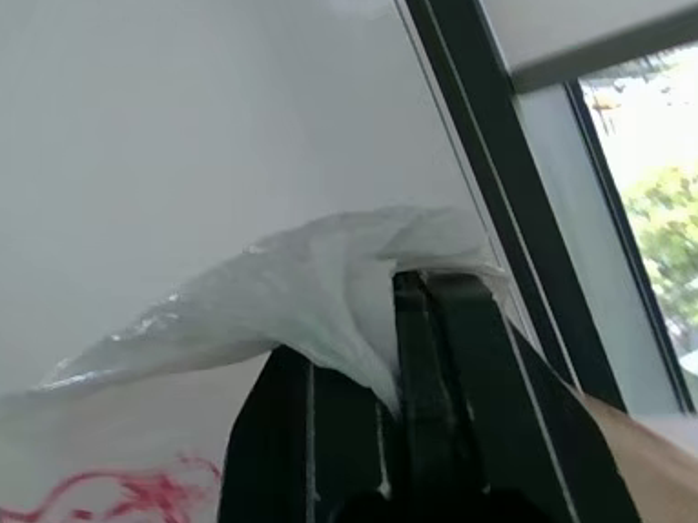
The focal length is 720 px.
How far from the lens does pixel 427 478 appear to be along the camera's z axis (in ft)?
0.215

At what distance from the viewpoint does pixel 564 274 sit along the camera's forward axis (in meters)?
0.749

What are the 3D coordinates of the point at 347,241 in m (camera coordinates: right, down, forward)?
(0.000, -0.003, 0.095)

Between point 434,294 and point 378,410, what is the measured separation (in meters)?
0.018

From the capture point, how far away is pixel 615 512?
65 mm

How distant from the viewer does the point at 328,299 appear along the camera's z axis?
0.260ft

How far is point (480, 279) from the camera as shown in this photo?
8.8 centimetres

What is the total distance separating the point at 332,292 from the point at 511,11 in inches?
29.53

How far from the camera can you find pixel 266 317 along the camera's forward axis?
0.265ft

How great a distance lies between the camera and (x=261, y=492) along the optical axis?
63mm

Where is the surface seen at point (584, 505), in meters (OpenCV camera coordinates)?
(0.020, 0.020, 0.064)

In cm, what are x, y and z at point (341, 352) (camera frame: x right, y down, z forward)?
(-0.1, 0.9, 7.3)

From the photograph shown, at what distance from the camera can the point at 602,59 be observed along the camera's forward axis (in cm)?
69.3

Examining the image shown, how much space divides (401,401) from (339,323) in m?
0.011

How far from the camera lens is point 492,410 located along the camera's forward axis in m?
0.067

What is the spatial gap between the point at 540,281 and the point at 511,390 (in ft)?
2.326
